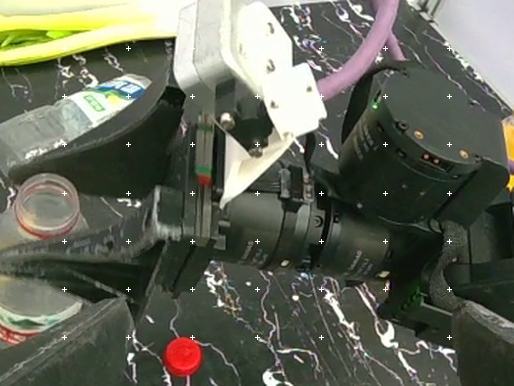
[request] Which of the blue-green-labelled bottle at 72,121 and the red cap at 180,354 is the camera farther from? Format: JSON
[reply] {"answer": "blue-green-labelled bottle"}
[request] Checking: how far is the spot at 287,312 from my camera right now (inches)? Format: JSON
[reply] {"answer_in": 21}
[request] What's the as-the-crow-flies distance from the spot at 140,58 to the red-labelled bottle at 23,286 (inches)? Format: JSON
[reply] {"answer_in": 18}
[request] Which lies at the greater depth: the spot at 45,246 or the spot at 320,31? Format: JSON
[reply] {"answer": "spot at 320,31"}
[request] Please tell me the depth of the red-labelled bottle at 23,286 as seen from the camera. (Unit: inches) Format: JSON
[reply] {"answer_in": 12}
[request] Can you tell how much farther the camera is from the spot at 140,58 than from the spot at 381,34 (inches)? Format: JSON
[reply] {"answer_in": 20}
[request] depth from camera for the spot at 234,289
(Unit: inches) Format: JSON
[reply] {"answer_in": 21}
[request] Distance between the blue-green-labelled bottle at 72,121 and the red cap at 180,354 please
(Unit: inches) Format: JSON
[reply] {"answer_in": 10}
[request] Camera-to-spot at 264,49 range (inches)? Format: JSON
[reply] {"answer_in": 8}
